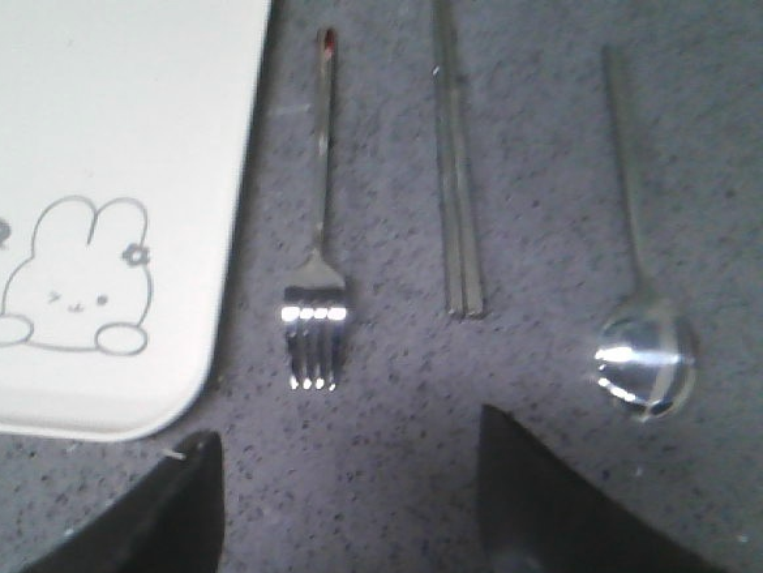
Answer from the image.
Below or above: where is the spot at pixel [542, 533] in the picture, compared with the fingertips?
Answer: In the picture, the spot at pixel [542, 533] is below the fingertips.
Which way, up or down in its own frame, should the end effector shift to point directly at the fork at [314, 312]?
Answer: It's down in the gripper's frame.
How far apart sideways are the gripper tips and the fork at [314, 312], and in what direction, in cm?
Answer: It's 1.5 centimetres to the left.
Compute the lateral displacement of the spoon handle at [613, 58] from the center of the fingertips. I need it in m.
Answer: About 0.124 metres to the right.
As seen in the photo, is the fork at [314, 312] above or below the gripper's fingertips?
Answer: The fork at [314, 312] appears above the gripper's fingertips in the photo.
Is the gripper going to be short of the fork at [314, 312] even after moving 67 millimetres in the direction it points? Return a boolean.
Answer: true
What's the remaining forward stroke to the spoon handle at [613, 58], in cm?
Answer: 22.9 centimetres forward.
